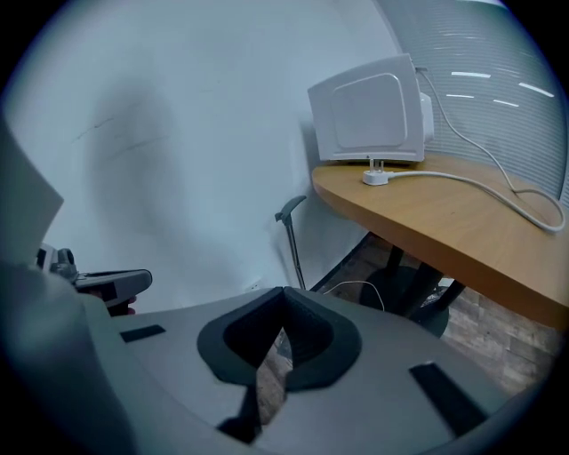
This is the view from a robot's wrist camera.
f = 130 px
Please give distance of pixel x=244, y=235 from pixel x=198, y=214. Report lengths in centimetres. roughly 15.5 centimeters
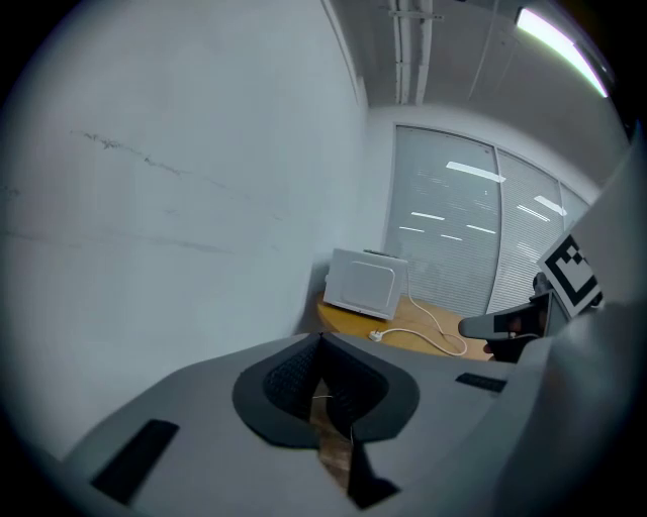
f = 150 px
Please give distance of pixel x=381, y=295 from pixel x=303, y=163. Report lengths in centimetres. roughly 52.4 centimeters
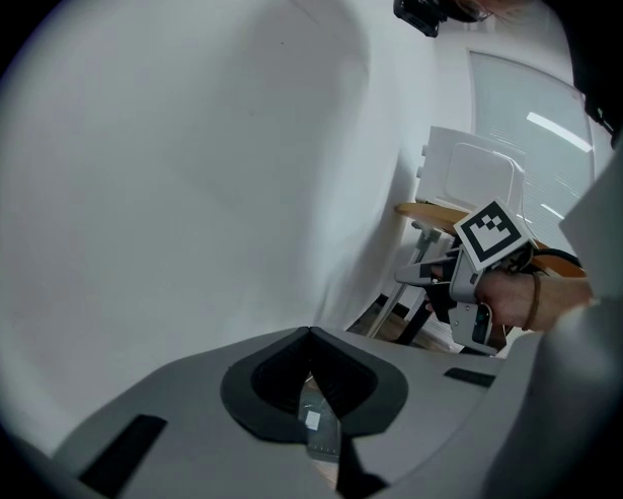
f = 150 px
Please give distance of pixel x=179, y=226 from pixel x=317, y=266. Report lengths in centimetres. roughly 24.3 centimeters
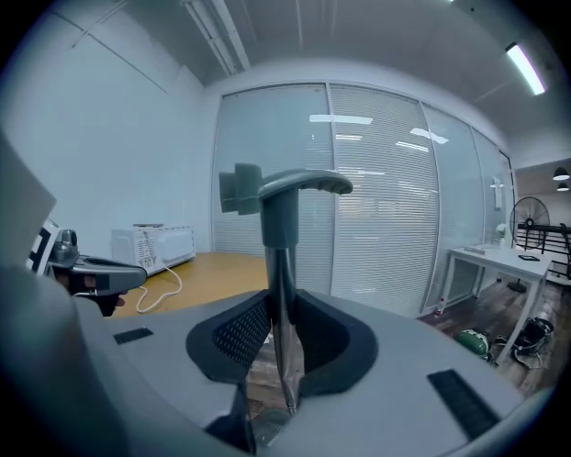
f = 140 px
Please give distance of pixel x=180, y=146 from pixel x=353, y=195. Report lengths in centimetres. roughly 156.9 centimeters
